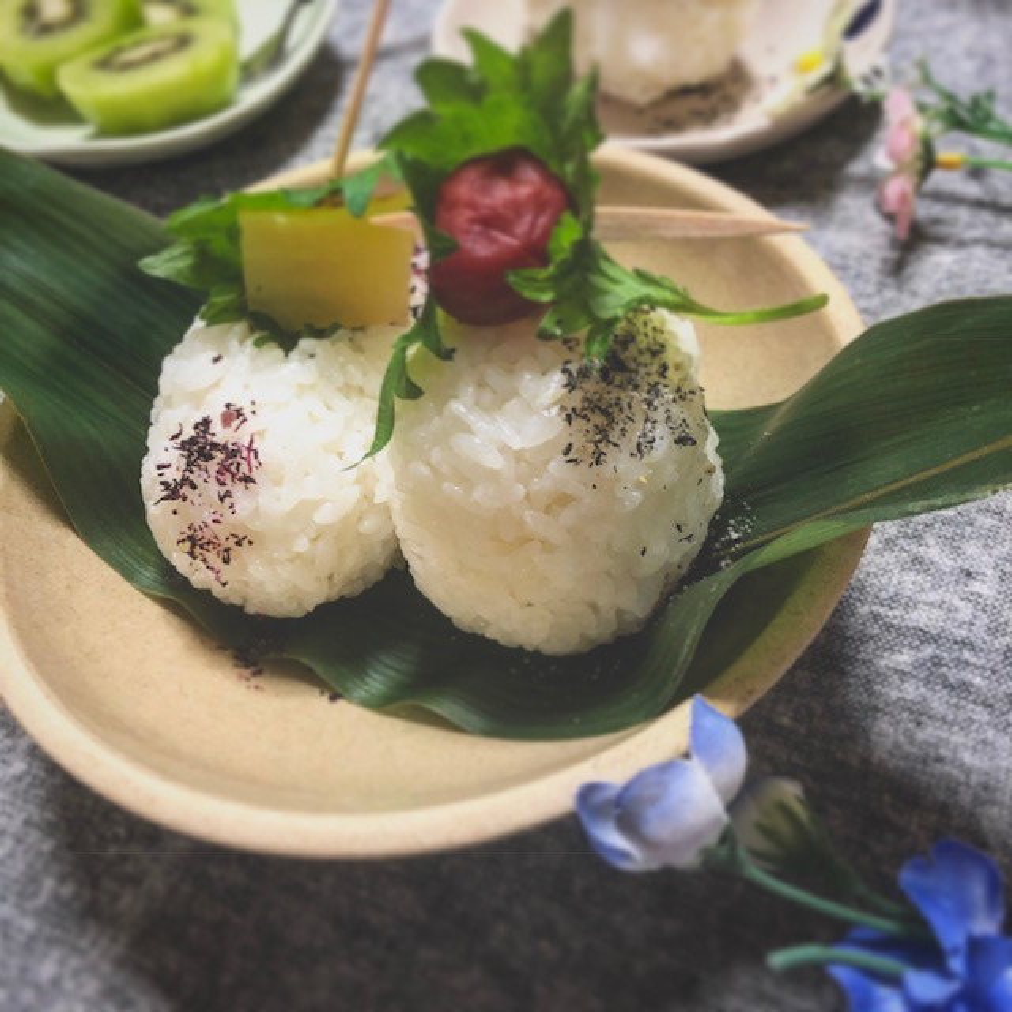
<question>width check, the white rice ball at pixel <555, 481> vs 11 cm: is it wider</question>
<answer>No</answer>
<question>how big is the sliced kiwi at pixel <155, 76> lengthwise
(Unit: centimetres) Round it. Number only.</question>
<answer>4</answer>
<question>checking depth order, the sliced kiwi at pixel <155, 76> or the wooden skewer at pixel <653, 223> nearer the camera?</question>
<answer>wooden skewer</answer>
<question>depth from camera for the pickled plum at pixel <494, 233>
(Unit: centimetres) Round it. Number only.</question>
<answer>27</answer>
